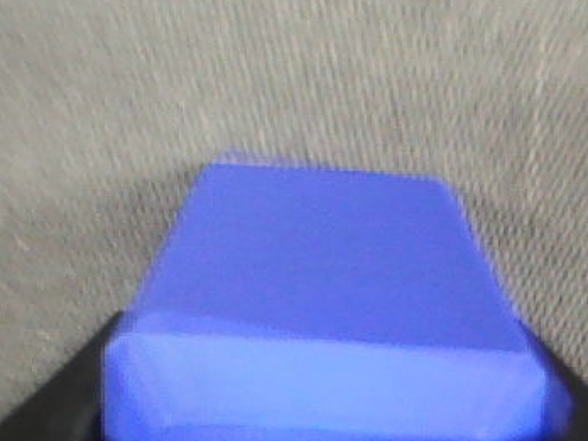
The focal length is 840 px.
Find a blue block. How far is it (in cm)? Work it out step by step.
Pixel: (323, 401)
Opposite edges: (103, 381), (560, 381)
Span in pixels = 560 − 103 = 457 px
Real span ≈ 4.8 cm
Depth = focal length × real span / span in pixels = 840 × 4.8 / 457 = 8.8 cm
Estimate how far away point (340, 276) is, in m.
0.10
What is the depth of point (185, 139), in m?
0.16
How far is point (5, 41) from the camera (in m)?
0.16
